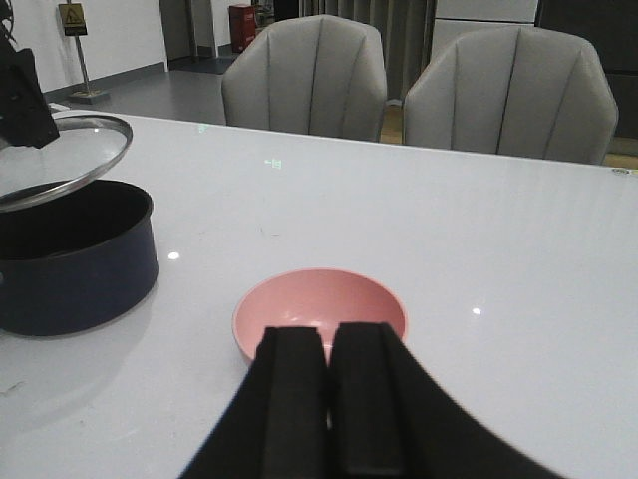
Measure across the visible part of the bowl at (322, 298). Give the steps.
Physical size ≈ 13.5 cm
Opposite edges: (233, 316), (403, 311)
Size in pixels = √((403 − 233)² + (316 − 311)²) = 170 px
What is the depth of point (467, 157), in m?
0.862
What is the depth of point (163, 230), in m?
0.625
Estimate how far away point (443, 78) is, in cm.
122.4
